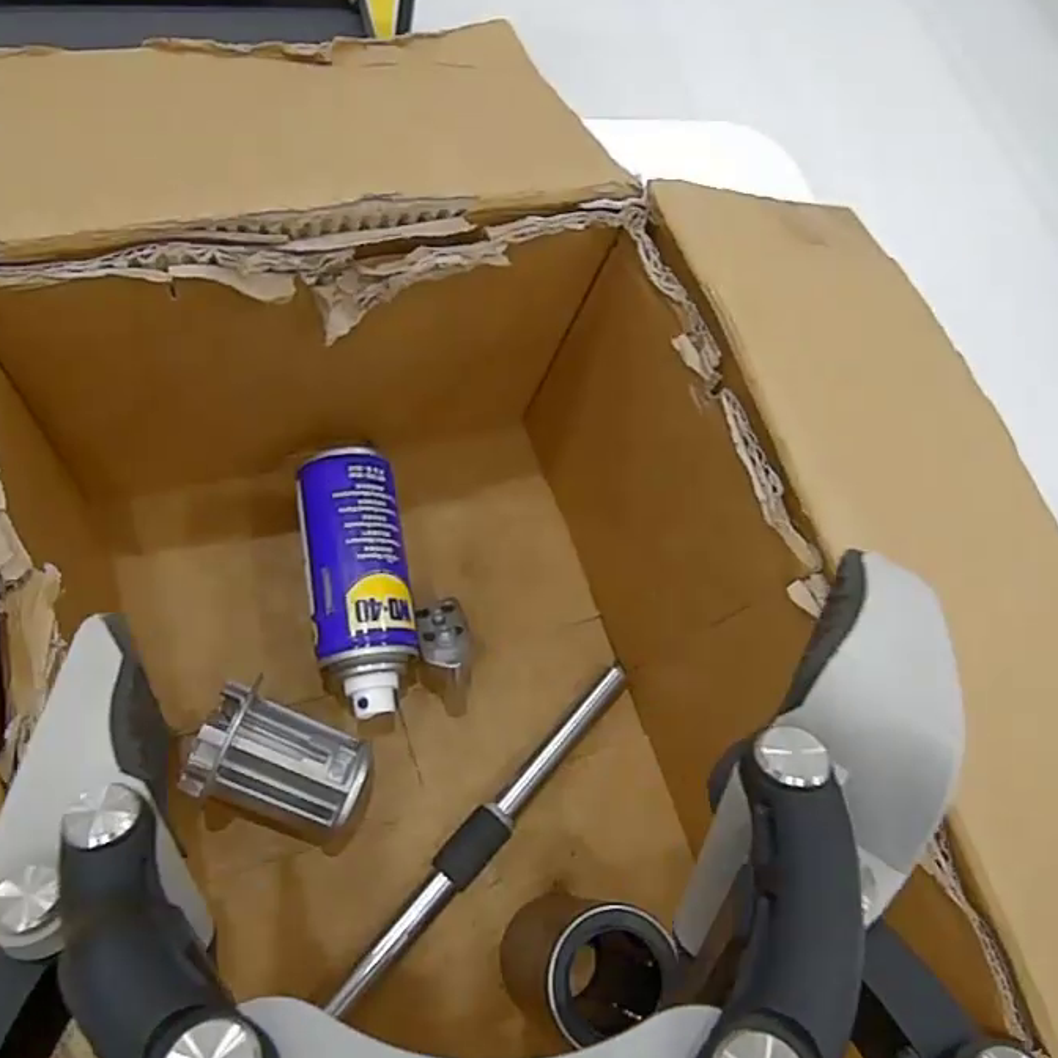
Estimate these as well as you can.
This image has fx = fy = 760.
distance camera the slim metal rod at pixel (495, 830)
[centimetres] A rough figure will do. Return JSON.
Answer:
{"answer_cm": 32}
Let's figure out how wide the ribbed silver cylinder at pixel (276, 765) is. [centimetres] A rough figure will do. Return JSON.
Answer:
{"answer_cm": 4}
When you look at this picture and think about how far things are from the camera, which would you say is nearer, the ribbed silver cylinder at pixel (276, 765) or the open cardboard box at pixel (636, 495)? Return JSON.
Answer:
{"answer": "ribbed silver cylinder"}
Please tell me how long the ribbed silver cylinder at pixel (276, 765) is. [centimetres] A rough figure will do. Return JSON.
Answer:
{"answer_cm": 7}
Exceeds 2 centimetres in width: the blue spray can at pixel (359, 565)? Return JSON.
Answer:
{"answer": true}
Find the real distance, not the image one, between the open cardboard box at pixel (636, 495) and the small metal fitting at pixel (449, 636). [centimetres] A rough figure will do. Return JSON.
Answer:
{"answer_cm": 10}
